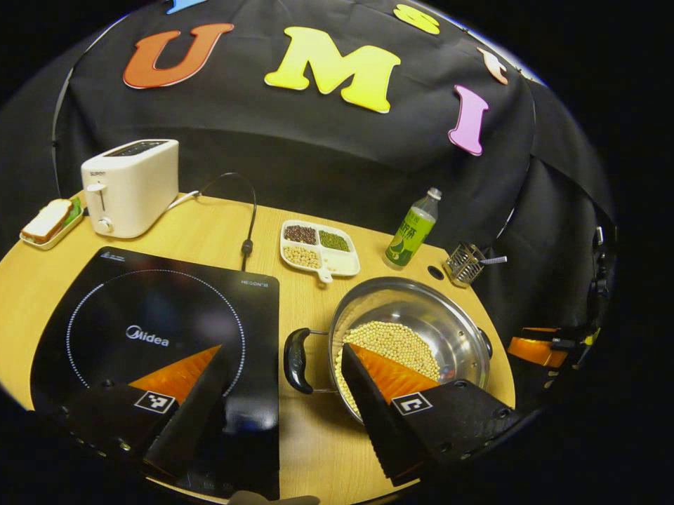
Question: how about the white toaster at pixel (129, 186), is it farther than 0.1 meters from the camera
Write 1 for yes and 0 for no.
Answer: 1

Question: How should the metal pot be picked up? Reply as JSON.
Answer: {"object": "metal pot", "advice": "Grip it by its black side handles and keep it level so the contents don't spill."}

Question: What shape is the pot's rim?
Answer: Round

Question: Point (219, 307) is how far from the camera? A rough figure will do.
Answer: 0.21 meters.

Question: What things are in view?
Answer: A toaster, a sandwich, an induction cooktop, a pot, a divided tray, a bottle and a small metal holder are in view, with colourful letters on a black backdrop.

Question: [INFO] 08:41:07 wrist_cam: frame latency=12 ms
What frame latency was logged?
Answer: The logged frame latency was 12 ms.

